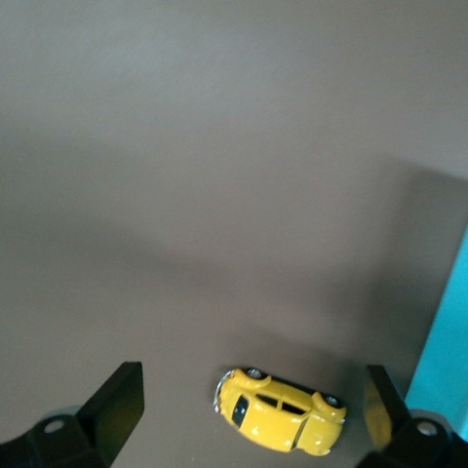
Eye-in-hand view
Only counting the approach direction, the car @ (282, 409) is forward of the fingertip plane by 123 mm.
Measured in the wrist cam image, the car @ (282, 409)'s vertical distance from the end effector's aim line is 93 mm down.
The lateral move that lines the hand up with the car @ (282, 409) is 12 mm to the right.
